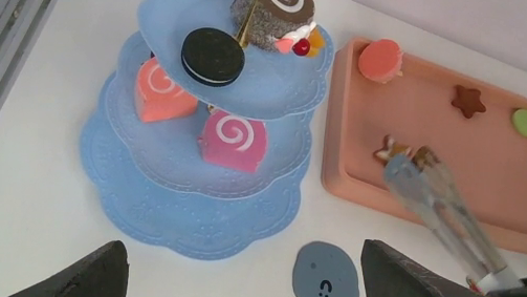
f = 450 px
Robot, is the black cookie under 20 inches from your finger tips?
Yep
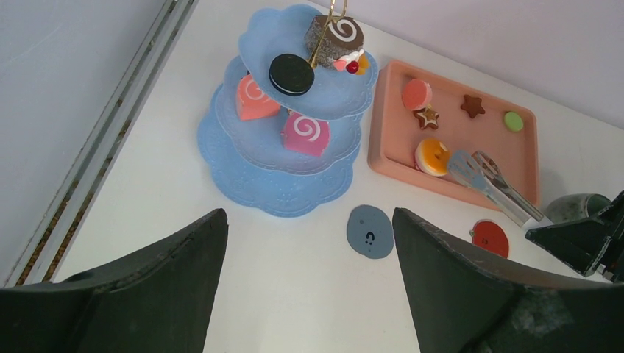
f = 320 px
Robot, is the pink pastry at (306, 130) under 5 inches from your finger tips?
Nope
